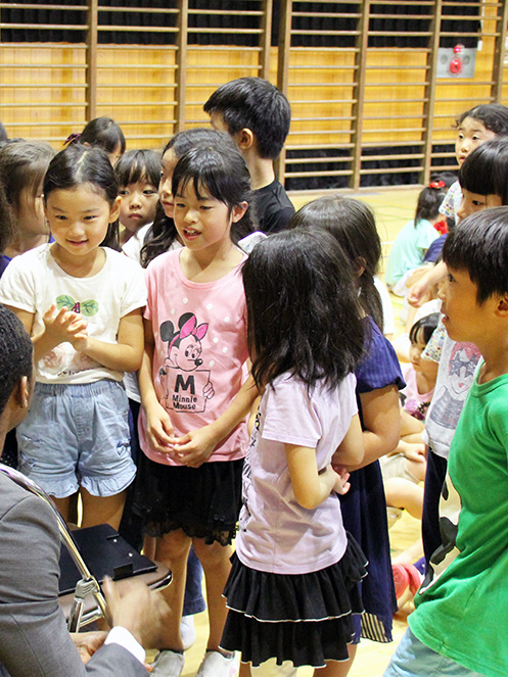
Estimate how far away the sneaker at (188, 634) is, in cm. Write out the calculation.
Edges: (185, 615), (189, 649)
Actual size parallel to the image plane ≈ 8.7 cm
Apparent size = sqrt((189 - 185)^2 + (649 - 615)^2) = 34 px
Focal length ≈ 910 px
Distance = focal length * actual size / apparent size = 910 * 8.7 / 34 = 232.9 cm
